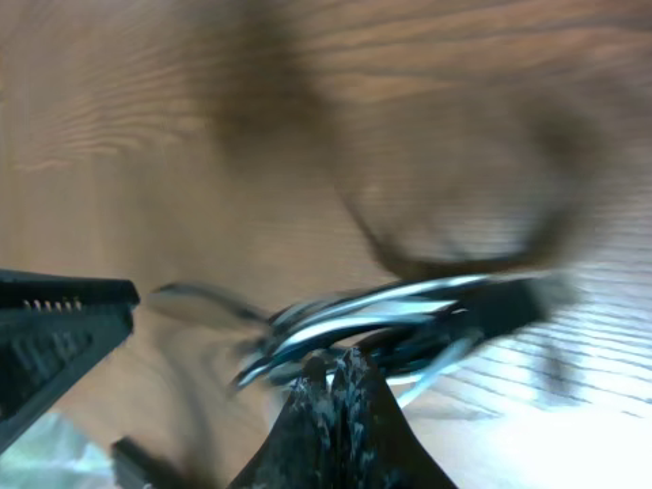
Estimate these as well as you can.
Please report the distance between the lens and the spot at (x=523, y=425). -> about 0.230 m
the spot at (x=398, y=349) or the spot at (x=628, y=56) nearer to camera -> the spot at (x=628, y=56)
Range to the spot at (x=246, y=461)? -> about 0.416 m
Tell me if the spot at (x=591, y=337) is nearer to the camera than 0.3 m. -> yes
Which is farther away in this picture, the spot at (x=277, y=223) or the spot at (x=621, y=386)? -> the spot at (x=277, y=223)
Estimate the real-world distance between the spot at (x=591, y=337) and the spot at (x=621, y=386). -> about 0.024 m
